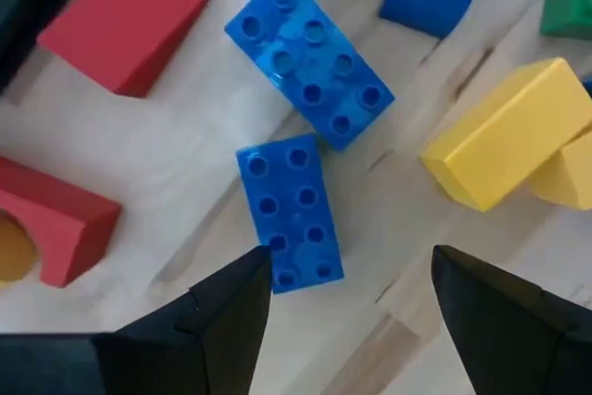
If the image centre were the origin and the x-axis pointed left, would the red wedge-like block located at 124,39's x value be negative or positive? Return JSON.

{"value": "positive"}

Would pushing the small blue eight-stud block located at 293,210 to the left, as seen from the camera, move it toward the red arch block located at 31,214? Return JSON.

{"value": "yes"}

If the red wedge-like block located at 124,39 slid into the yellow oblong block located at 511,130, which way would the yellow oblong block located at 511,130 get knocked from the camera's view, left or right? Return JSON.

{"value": "right"}

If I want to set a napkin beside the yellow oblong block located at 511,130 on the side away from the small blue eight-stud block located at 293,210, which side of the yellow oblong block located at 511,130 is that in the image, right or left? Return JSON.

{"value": "right"}

